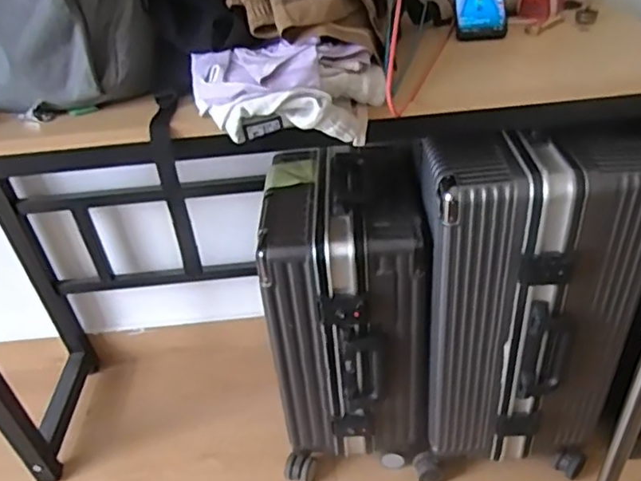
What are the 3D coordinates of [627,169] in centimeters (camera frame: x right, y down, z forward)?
(39.3, -8.8, 74.9)

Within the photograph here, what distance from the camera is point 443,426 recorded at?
3.268 feet

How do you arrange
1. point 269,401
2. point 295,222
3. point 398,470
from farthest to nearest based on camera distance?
point 269,401
point 398,470
point 295,222

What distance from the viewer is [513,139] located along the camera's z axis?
2.687 ft

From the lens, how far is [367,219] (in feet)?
2.814

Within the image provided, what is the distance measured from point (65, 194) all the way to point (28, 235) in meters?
0.120

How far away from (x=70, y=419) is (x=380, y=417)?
67.8cm

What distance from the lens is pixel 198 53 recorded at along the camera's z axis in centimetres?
78.8

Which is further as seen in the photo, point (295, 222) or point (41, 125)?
point (295, 222)

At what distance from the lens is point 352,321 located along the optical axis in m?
0.871

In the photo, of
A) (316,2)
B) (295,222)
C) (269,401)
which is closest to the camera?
(316,2)

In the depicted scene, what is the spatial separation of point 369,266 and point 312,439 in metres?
0.403

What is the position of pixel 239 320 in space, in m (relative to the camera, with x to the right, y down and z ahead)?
(-0.201, 0.206, 1.467)

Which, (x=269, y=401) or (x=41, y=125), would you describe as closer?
(x=41, y=125)

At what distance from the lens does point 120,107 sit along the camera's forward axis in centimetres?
80.6

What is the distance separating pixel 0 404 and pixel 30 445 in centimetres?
12.0

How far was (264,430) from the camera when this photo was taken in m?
1.213

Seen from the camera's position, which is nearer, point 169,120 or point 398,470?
point 169,120

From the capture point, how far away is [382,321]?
0.900 m

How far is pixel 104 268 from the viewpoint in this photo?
1256 mm

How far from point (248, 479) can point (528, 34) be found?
0.929 m

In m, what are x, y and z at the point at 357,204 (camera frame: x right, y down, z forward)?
(0.057, -0.049, 0.887)

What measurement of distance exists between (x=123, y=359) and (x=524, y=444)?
930mm
